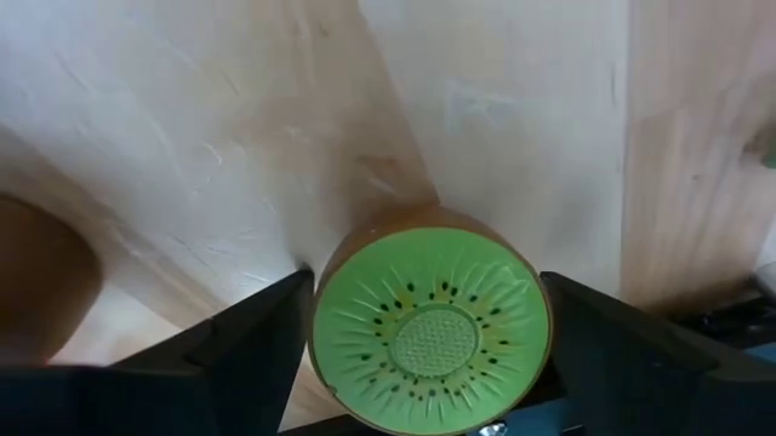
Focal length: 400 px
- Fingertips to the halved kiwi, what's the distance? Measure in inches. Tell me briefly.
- Approximately 1.3 inches.
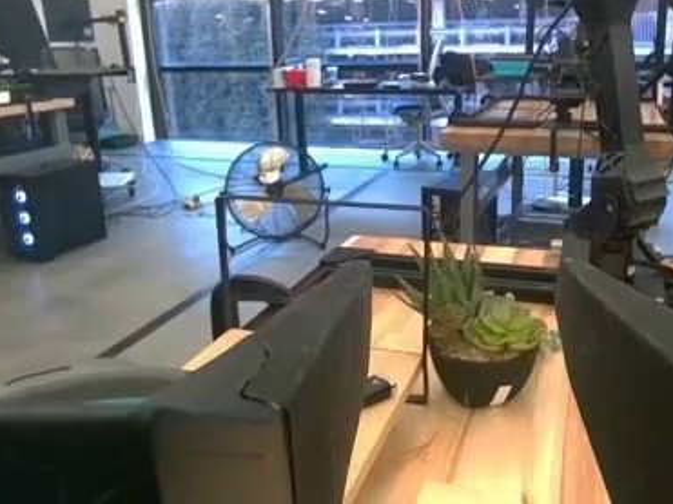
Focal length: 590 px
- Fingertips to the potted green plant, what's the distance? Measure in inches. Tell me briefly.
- Approximately 16.4 inches.
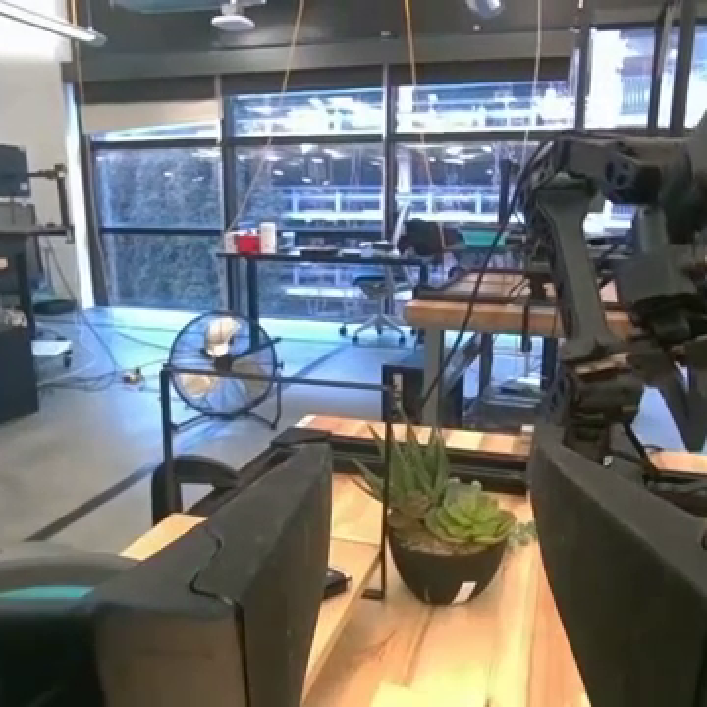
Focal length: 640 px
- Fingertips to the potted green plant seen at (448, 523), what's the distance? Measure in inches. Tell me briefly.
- Approximately 16.5 inches.
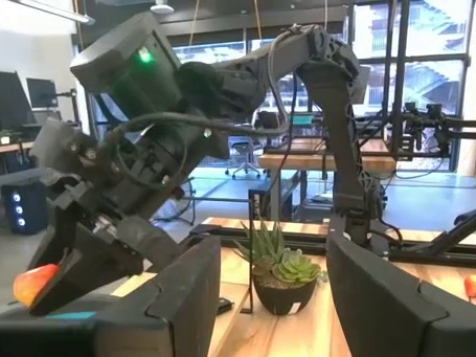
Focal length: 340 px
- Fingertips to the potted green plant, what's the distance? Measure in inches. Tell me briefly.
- Approximately 16.3 inches.
